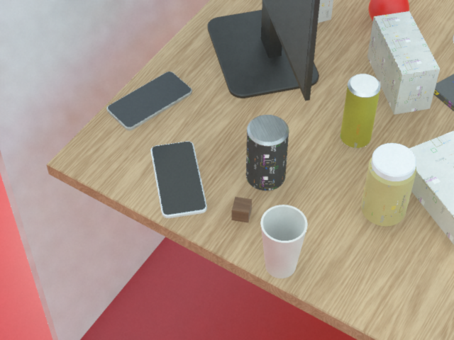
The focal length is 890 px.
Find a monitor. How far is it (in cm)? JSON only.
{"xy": [262, 50], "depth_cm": 167.0}
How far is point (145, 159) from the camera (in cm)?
151.4
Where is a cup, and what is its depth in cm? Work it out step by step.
Location: (282, 229)
Opposite edges: (262, 241), (303, 241)
Apparent size = 303 - 262 = 41 px
Physical size ≈ 5.9 cm
Depth = focal length × physical size / apparent size = 890 × 5.9 / 41 = 128.1 cm
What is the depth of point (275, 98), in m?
1.606
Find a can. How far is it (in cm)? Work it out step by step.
Location: (360, 110)
Opposite edges: (344, 108), (375, 113)
Apparent size = √((375 - 344)² + (113 - 108)²) = 31 px
Physical size ≈ 5.2 cm
Depth = focal length × physical size / apparent size = 890 × 5.2 / 31 = 149.3 cm
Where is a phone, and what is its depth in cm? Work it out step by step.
Location: (178, 180)
Opposite edges: (156, 183), (200, 175)
Apparent size = √((200 - 156)² + (183 - 175)²) = 45 px
Physical size ≈ 7.4 cm
Depth = focal length × physical size / apparent size = 890 × 7.4 / 45 = 146.4 cm
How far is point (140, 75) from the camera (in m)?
1.643
